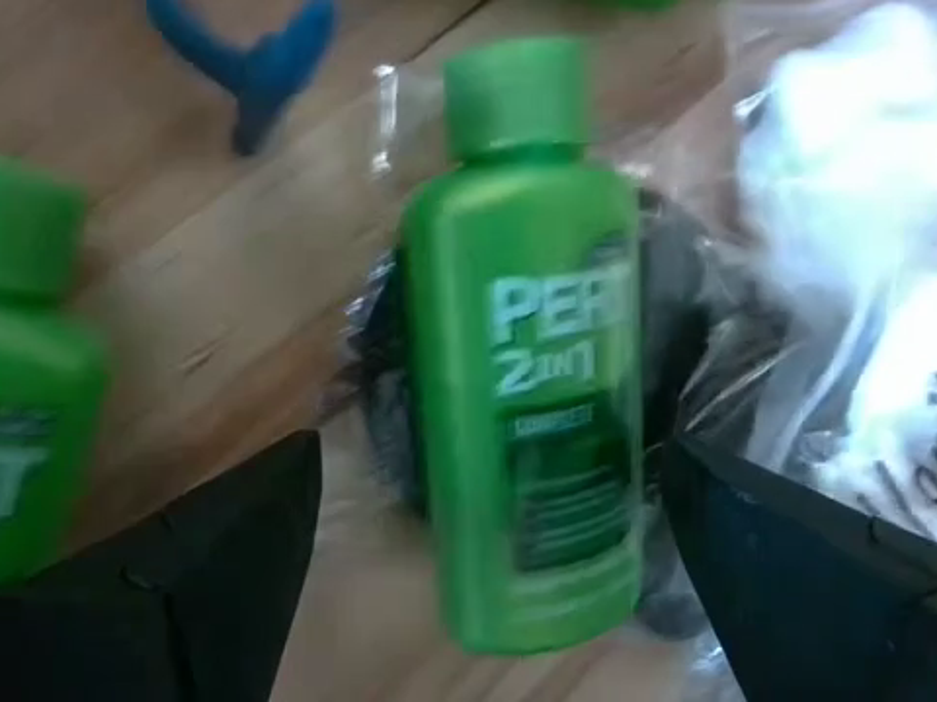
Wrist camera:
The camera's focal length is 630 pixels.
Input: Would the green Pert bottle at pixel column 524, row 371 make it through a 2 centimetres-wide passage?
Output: No.
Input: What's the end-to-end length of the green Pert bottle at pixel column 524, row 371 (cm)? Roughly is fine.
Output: 10 centimetres.
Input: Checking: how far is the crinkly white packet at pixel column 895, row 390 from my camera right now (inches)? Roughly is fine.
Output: 5 inches.
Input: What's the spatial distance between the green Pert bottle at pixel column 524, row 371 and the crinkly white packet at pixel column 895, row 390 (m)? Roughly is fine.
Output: 0.08 metres.
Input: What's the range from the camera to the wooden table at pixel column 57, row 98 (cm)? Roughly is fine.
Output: 9 centimetres.
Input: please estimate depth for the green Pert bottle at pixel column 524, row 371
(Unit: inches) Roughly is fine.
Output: 4 inches.
